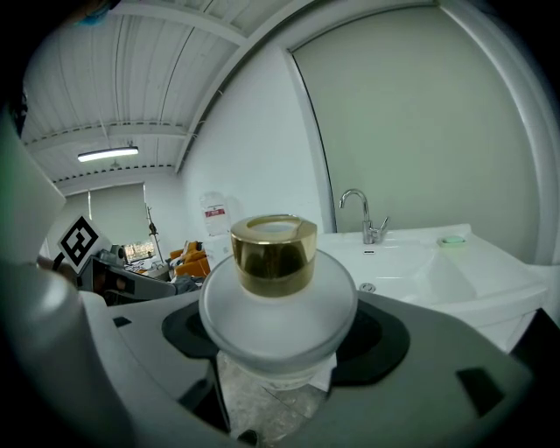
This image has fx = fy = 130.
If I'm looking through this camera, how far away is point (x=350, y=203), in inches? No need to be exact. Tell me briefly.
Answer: It's roughly 31in from the lens.
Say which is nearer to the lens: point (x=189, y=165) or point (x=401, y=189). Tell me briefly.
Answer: Point (x=401, y=189) sits closer.
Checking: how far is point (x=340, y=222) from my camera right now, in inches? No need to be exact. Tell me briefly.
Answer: The depth is 33in.
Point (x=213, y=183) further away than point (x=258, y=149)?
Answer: yes
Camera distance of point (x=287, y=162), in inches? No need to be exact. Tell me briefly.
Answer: About 33in.
